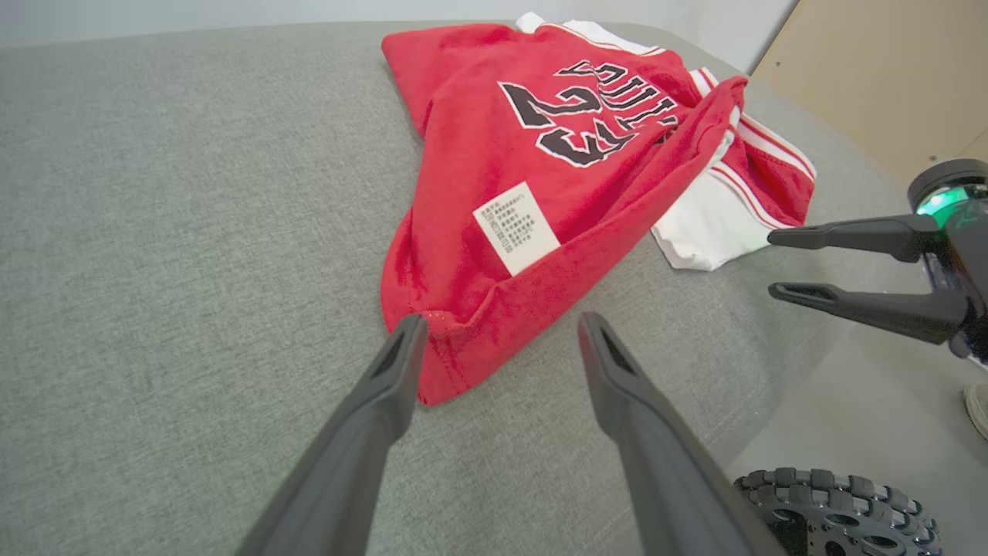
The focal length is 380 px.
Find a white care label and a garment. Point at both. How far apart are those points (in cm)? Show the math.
White care label: pixel (509, 217), depth ≈ 15.7 cm
Garment: pixel (574, 130), depth ≈ 24.9 cm
Gap in the image plane ≈ 9.0 cm
Depth gap = 24.9 - 15.7 = 9.2 cm
Total distance = sqrt(gap in the image plane^2 + depth gap^2) = sqrt(9.0^2 + 9.2^2) = 12.9 cm
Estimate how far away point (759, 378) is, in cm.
21.7
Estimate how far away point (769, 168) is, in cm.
29.2
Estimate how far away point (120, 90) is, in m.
0.216
